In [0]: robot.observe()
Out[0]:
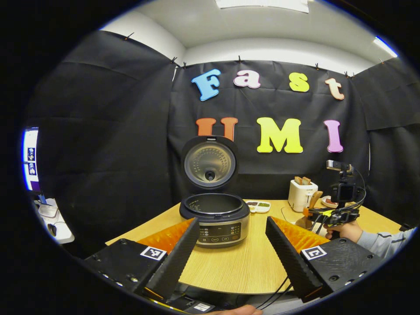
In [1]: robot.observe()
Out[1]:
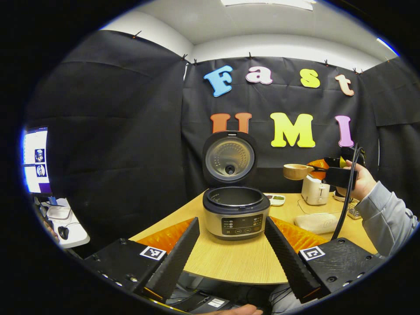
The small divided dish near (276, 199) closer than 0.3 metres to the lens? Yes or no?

no

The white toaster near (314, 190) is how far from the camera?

around 0.527 metres

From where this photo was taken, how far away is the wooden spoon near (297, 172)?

around 0.346 metres

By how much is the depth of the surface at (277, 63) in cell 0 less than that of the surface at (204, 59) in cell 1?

0.243 metres

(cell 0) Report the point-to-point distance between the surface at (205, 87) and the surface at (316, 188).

around 1.165 metres

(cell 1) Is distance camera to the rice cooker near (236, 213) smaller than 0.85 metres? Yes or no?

yes

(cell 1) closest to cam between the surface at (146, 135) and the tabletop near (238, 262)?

the tabletop near (238, 262)

